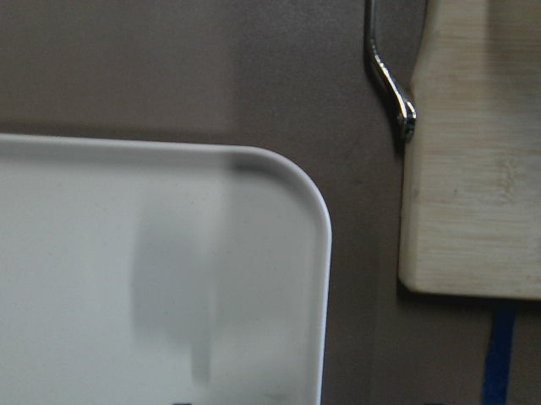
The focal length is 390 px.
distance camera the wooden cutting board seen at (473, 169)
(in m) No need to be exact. 0.14
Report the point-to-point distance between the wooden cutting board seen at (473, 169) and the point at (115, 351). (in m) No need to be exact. 0.16
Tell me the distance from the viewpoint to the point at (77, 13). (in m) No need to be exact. 0.16
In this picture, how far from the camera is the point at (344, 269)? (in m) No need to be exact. 0.16
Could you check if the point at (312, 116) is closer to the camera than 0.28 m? yes
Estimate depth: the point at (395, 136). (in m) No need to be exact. 0.16
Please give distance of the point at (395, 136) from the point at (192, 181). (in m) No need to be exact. 0.08
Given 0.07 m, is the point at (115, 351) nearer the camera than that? no
